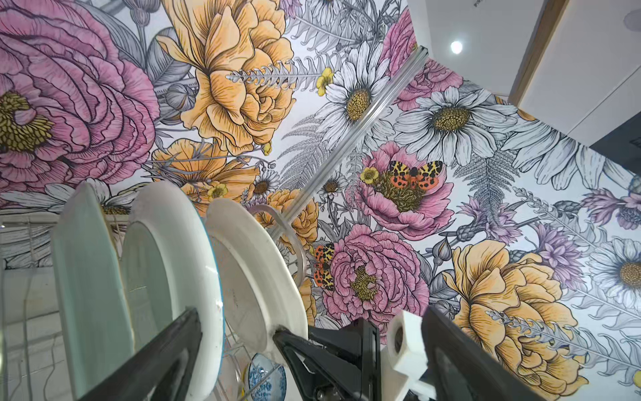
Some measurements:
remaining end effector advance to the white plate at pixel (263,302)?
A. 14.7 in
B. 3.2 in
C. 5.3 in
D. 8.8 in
B.
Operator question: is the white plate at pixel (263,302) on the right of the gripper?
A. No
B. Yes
A.
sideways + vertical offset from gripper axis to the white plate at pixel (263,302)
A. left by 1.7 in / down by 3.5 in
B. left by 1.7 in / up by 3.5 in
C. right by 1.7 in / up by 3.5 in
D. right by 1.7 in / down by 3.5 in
A.
